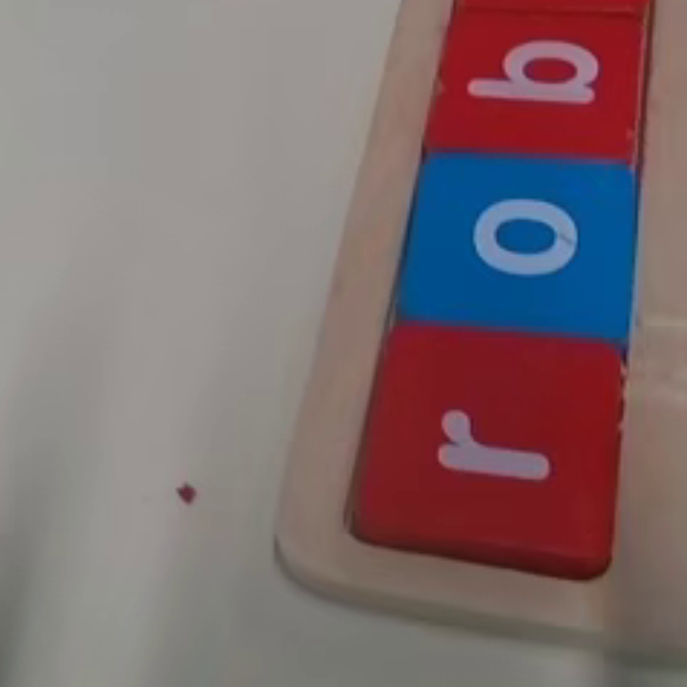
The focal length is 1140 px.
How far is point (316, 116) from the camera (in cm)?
18.1
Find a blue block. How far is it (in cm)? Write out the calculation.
Location: (518, 243)
Edge pixels: (412, 229), (632, 255)
Apparent span = √((632 - 412)² + (255 - 229)²) = 222 px
Actual span ≈ 2.8 cm
Distance = focal length × actual span / apparent span = 1140 × 2.8 / 222 = 14.4 cm
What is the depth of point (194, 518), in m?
0.145
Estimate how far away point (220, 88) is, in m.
0.189
